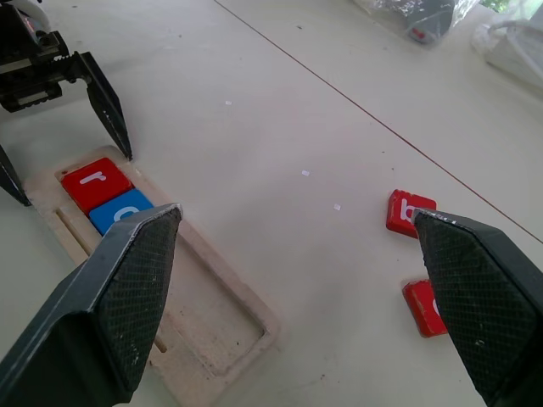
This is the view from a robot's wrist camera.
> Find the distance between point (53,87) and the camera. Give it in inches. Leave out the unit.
8.5
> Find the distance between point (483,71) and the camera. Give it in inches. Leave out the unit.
15.7
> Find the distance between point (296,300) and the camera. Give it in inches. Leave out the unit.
7.3
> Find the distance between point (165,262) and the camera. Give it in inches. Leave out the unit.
3.5
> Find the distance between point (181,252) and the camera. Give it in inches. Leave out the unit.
7.6
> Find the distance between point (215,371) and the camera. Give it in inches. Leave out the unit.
6.1
